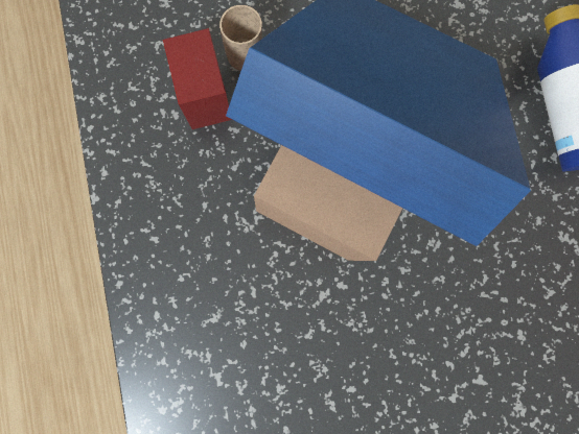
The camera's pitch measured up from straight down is 6 deg.
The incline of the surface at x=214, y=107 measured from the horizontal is 90 deg.
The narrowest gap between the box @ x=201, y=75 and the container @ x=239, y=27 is 1.0 centimeters.
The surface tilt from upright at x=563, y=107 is 19 deg.
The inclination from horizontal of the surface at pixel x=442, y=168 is 45 deg.
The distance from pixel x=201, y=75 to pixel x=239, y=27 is 9.2 centimeters.
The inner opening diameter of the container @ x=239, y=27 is 3.5 centimeters.
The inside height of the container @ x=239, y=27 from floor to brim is 5.8 centimeters.
